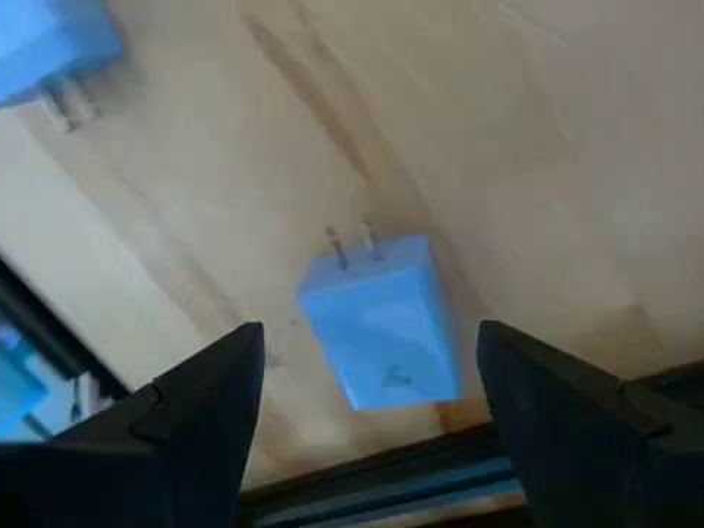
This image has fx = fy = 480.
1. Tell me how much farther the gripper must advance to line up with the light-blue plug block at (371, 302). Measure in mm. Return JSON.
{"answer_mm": 44}
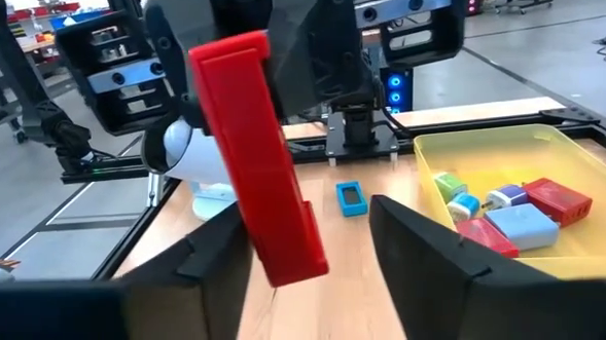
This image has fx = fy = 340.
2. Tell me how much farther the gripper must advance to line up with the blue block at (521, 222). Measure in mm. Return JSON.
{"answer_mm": 219}
